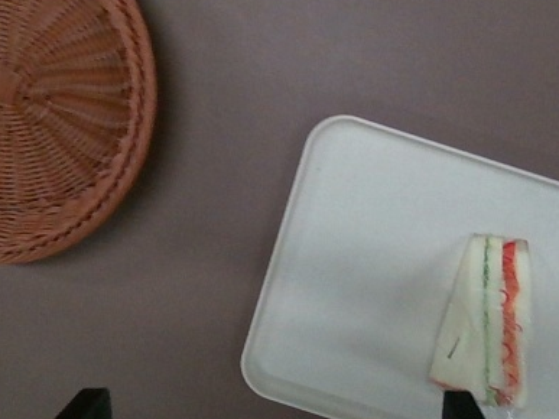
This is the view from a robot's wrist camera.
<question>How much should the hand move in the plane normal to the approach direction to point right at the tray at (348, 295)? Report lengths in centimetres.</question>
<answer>3.7 right and 7.3 down</answer>
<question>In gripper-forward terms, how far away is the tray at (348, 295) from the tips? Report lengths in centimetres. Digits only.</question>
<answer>32.8</answer>
